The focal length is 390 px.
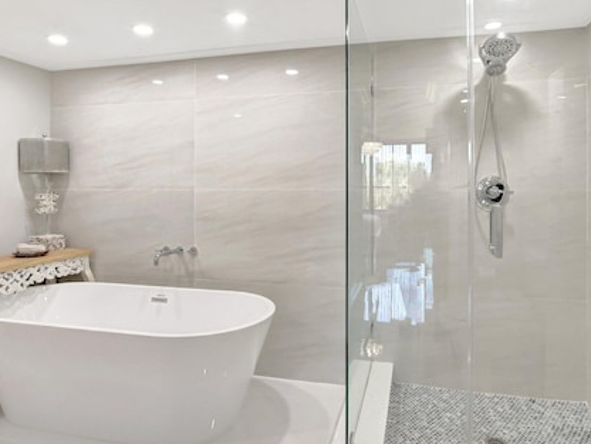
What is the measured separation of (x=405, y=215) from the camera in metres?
1.89

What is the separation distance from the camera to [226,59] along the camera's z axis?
2.87 meters

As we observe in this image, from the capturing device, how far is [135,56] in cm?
294

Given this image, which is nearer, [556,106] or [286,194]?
[556,106]

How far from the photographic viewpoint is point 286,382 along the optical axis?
282cm

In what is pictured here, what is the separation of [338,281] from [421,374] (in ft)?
2.85

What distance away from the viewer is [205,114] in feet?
9.64

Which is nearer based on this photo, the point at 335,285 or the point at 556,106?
the point at 556,106

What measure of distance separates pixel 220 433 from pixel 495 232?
5.89 feet

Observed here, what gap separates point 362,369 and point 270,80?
6.55ft

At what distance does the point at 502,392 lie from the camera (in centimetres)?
193

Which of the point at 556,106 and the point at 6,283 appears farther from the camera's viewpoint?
the point at 6,283

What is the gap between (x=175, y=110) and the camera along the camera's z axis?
301 centimetres

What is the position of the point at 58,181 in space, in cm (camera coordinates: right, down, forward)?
(-194, -35, 336)

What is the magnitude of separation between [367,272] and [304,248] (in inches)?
37.5

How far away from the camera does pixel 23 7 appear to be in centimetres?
220

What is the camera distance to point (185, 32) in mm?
2464

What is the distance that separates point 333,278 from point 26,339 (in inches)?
69.1

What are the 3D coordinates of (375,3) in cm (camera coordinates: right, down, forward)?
(37, -100, 172)

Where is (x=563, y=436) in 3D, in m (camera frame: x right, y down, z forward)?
(1.22, 0.97, 1.74)

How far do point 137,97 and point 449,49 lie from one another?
2.38 metres
